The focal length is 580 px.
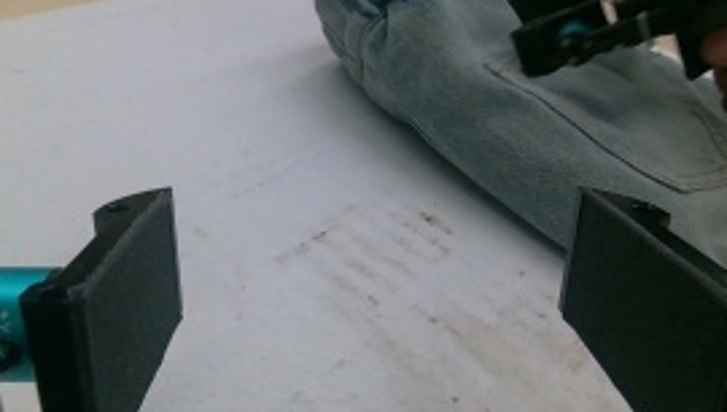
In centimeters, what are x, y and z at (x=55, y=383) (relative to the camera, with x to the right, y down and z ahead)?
(-3.9, 2.2, 7.0)

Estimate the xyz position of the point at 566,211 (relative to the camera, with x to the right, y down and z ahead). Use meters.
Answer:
(0.080, 0.002, 0.237)

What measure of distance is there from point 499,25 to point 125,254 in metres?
0.247

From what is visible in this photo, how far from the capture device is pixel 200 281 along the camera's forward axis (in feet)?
0.655

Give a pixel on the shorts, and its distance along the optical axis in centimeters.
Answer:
[504, 100], 24.8 centimeters

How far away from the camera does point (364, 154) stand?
11.01 inches

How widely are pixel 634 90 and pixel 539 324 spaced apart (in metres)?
0.151

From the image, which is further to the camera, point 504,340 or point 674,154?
point 674,154

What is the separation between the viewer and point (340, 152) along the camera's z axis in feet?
0.909

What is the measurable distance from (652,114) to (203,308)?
0.225 m

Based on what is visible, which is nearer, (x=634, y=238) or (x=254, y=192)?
(x=634, y=238)

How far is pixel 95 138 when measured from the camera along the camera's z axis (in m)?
0.251

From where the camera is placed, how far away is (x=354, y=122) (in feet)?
0.988

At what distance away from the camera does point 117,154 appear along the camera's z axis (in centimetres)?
24.5

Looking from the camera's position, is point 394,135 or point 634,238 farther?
point 394,135

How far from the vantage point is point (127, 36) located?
33.1 centimetres

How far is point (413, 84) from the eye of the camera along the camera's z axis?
261 millimetres

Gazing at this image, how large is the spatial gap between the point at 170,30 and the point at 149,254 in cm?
29.1
